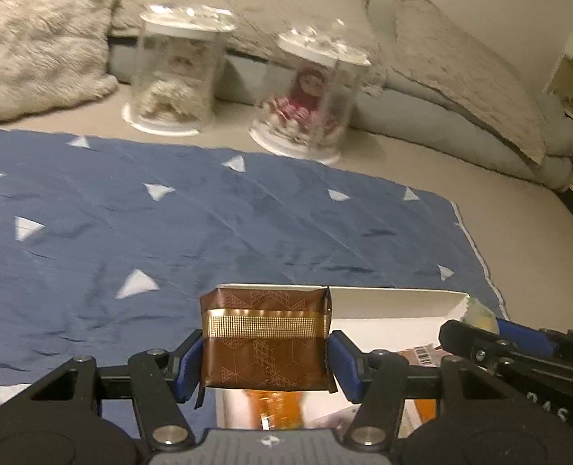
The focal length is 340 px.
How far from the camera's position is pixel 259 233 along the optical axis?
17.00 inches

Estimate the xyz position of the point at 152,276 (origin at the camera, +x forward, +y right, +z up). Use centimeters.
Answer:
(34.3, -14.6, -4.7)

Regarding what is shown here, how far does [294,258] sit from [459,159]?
2.743 feet

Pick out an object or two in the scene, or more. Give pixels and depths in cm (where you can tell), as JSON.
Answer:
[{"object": "gold band", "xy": [265, 324]}, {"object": "white tray", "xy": [395, 297], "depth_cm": 37.0}]

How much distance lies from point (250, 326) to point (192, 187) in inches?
14.33

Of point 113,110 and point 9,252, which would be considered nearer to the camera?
point 9,252

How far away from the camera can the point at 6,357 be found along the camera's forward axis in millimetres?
212

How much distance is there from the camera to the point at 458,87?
33.66 inches

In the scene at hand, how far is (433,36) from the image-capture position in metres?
0.848

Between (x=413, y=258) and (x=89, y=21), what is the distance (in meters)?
0.755

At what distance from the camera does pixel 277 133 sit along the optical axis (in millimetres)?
651

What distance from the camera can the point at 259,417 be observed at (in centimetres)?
25.6

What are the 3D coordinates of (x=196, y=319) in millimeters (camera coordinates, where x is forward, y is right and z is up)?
(323, -91, -88)

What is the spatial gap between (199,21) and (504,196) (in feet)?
3.146

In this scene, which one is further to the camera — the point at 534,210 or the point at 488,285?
the point at 534,210

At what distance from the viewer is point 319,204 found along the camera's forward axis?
1.679 ft

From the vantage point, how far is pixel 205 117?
0.639m

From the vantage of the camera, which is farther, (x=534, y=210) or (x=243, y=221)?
(x=534, y=210)
